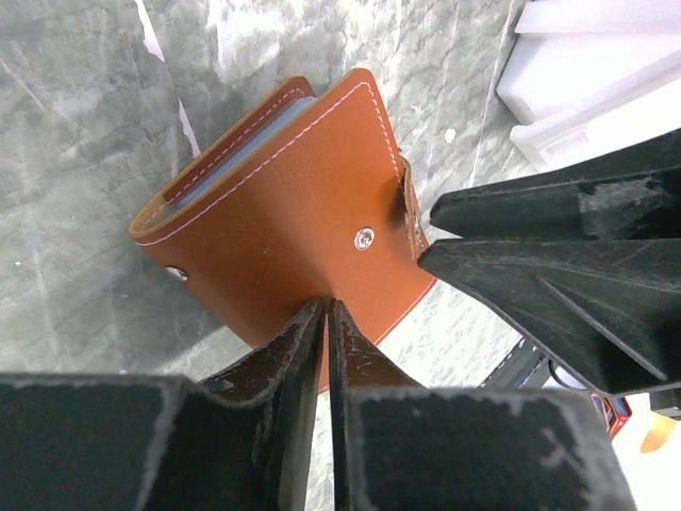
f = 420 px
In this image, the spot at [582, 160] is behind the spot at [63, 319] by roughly 9.7 cm.
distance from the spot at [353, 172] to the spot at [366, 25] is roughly 5.4 cm
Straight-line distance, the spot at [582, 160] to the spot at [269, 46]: 16.7 cm.
